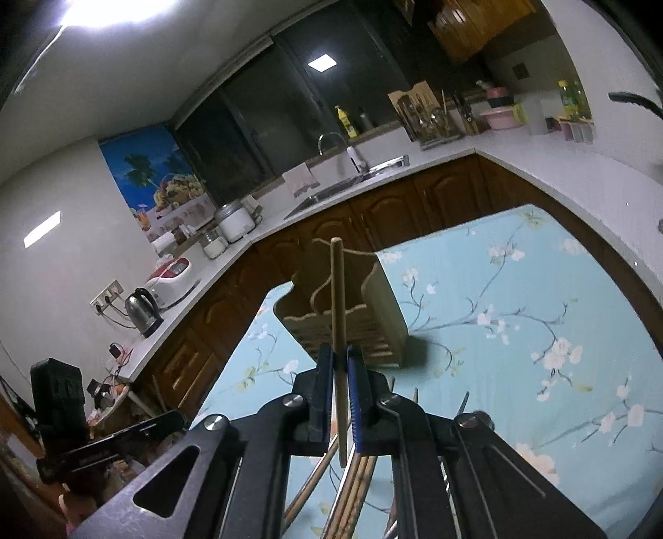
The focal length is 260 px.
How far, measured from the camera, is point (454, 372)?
27.7 centimetres

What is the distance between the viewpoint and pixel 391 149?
60.62 inches

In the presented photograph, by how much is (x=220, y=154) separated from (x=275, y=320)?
6.979 ft

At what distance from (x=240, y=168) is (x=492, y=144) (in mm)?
2022

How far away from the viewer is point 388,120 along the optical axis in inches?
59.66

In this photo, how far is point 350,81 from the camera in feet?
4.71

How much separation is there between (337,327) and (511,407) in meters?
0.23

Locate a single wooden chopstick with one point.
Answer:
(338, 307)

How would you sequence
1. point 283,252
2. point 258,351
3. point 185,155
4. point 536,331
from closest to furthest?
1. point 536,331
2. point 258,351
3. point 283,252
4. point 185,155

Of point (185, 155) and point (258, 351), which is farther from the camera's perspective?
point (185, 155)

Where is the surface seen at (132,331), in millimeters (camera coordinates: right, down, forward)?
(-1244, 289, 1166)

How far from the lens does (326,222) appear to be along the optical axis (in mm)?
1399

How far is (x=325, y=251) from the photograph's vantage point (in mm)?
335

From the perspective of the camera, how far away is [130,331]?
115.5cm

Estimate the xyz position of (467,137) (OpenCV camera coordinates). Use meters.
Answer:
(0.805, -0.902, 1.230)

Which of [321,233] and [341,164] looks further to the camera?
[341,164]

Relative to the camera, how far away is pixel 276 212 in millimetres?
2060

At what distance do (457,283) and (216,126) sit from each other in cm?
244.2
